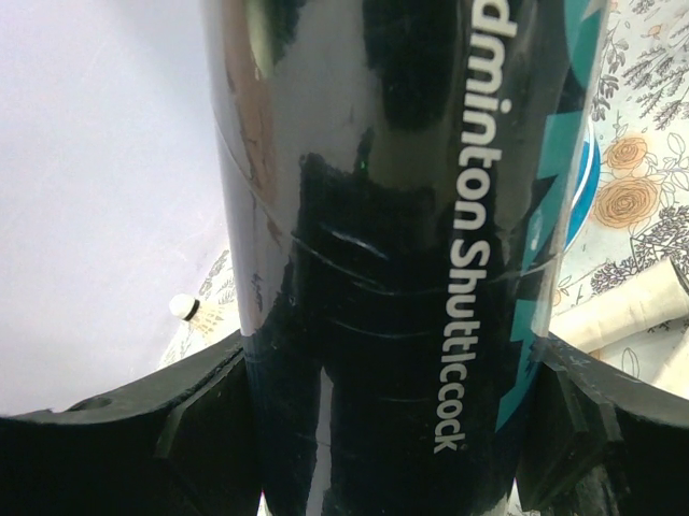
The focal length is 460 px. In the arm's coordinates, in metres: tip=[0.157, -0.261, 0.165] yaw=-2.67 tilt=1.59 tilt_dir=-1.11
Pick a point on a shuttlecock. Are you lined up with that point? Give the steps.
Shuttlecock: at (210, 317)
Where the gripper would land, going straight down: (583, 449)
Error right in the picture ≈ -0.350 m
Error up in the picture ≈ 0.203 m
Picture right, in the arm's axes = (cos(yaw), sin(yaw)) = (cos(-2.67), sin(-2.67)) = (-0.891, -0.454)
Picture up, in the arm's axes = (-sin(yaw), cos(yaw)) = (0.454, -0.891)
Move = error right × picture right + error up × picture up = -0.350 × (-0.891, -0.454) + 0.203 × (0.454, -0.891) = (0.404, -0.022) m
New position = tip + move = (0.157, -0.261) + (0.404, -0.022) = (0.561, -0.283) m
Distance to move = √(0.404² + (-0.022)²) = 0.405 m
Lined up (within 0.02 m)? 0.405 ≥ 0.02, so no
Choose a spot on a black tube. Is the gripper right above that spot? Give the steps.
Black tube: at (394, 101)
Where the gripper would land, going straight down: (583, 449)
Error right in the picture ≈ 0.061 m, ignoring height (the point only appears left of the landing spot because of the viewpoint)
Error up in the picture ≈ -0.033 m, ignoring height (the point only appears above the landing spot because of the viewpoint)
Picture right, in the arm's axes = (cos(yaw), sin(yaw)) = (cos(-2.67), sin(-2.67)) = (-0.891, -0.454)
Picture up, in the arm's axes = (-sin(yaw), cos(yaw)) = (0.454, -0.891)
Move = error right × picture right + error up × picture up = 0.061 × (-0.891, -0.454) + (-0.033) × (0.454, -0.891) = (-0.069, 0.002) m
New position = tip + move = (0.157, -0.261) + (-0.069, 0.002) = (0.088, -0.259) m
Distance to move = √((-0.069)² + 0.002²) = 0.069 m
Lined up (within 0.02 m)? 0.069 ≥ 0.02, so no
